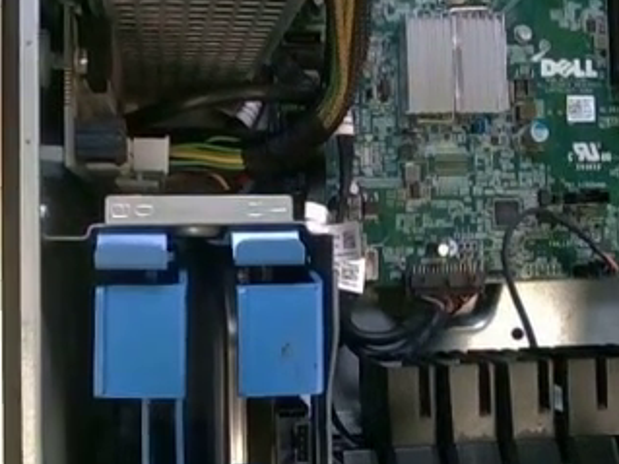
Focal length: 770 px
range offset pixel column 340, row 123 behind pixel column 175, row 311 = 7.7 cm
